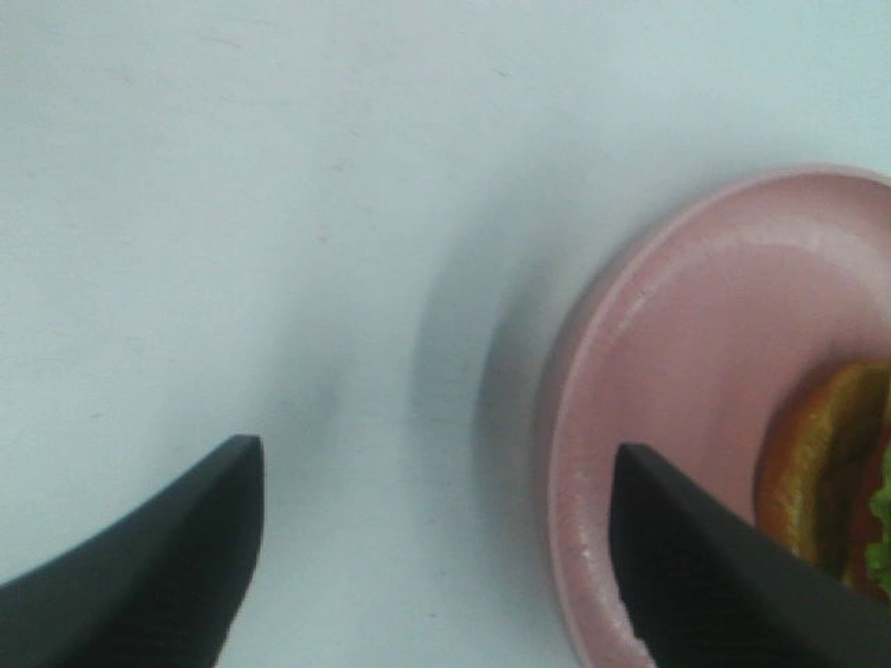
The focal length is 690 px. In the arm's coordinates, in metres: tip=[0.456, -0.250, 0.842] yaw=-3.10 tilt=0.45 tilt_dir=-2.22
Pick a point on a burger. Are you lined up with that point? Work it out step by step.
Burger: pixel (824, 465)
Spot straight below the gripper: (350, 409)
Offset right in the image ≈ 0.150 m
Offset up in the image ≈ -0.021 m
Image right, in the arm's axes = (cos(yaw), sin(yaw)) = (cos(-3.10), sin(-3.10)) = (-0.999, -0.042)
Image up, in the arm's axes = (-sin(yaw), cos(yaw)) = (0.042, -0.999)
Move = offset right · image right + offset up · image up = 0.150 · (-0.999, -0.042) + (-0.021) · (0.042, -0.999) = (-0.151, 0.015) m
New position = tip + move = (0.456, -0.250) + (-0.151, 0.015) = (0.305, -0.235) m
Distance to move = √((-0.151)² + 0.015²) = 0.152 m
Lined up (within 0.02 m)? 0.152 ≥ 0.02, so no
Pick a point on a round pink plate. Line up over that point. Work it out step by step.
Round pink plate: pixel (655, 375)
Spot straight below the gripper: (350, 409)
Offset right in the image ≈ 0.098 m
Offset up in the image ≈ 0.008 m
Image right, in the arm's axes = (cos(yaw), sin(yaw)) = (cos(-3.10), sin(-3.10)) = (-0.999, -0.042)
Image up, in the arm's axes = (-sin(yaw), cos(yaw)) = (0.042, -0.999)
Move = offset right · image right + offset up · image up = 0.098 · (-0.999, -0.042) + 0.008 · (0.042, -0.999) = (-0.098, -0.012) m
New position = tip + move = (0.456, -0.250) + (-0.098, -0.012) = (0.358, -0.262) m
Distance to move = √((-0.098)² + (-0.012)²) = 0.099 m
Already lined up (within 0.02 m)? 0.099 ≥ 0.02, so no
